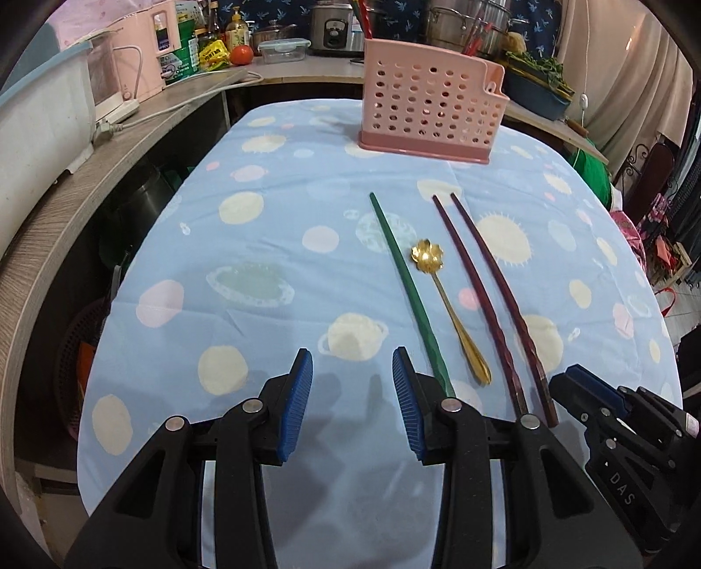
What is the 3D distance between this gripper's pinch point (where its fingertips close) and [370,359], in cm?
3.8

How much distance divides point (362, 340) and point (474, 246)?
136 mm

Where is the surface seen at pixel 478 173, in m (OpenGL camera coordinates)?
(0.162, 0.142, -0.297)

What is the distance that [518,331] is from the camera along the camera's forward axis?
17.7 cm

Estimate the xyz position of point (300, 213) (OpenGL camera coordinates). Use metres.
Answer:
(-0.046, 0.063, -0.234)

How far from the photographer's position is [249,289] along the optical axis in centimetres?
18.7

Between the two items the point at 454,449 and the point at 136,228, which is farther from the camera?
the point at 136,228

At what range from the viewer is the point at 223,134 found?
52.5 centimetres

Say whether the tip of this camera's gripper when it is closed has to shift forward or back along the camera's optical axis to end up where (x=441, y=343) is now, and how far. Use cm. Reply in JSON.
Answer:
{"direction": "forward", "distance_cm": 4.1}

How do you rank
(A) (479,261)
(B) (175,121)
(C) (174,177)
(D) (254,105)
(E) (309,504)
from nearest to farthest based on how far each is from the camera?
(E) (309,504) → (A) (479,261) → (B) (175,121) → (C) (174,177) → (D) (254,105)

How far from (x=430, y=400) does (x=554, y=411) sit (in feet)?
0.465

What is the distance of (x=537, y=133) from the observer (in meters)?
0.525

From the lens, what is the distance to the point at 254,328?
0.561ft

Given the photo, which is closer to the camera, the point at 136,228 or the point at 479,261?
the point at 479,261

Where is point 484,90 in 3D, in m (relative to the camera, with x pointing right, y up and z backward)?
(0.157, 0.228, -0.227)

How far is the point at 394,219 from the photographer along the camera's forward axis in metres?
0.235

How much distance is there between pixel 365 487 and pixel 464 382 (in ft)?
0.296

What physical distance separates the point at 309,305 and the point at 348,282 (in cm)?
3.3

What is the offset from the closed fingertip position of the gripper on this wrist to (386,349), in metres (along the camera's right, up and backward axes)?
(0.022, -0.007, -0.038)

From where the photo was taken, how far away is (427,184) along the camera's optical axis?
0.889ft

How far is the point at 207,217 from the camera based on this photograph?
229 millimetres

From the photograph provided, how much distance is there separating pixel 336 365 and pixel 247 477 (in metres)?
0.114

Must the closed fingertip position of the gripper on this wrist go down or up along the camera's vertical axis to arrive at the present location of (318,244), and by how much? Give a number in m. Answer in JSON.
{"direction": "up", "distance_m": 0.066}

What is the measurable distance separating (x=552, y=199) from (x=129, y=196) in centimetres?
69.0

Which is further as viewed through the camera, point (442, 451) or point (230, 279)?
point (230, 279)

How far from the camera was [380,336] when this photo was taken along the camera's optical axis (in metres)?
0.173

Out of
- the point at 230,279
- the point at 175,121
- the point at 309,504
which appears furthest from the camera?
the point at 175,121
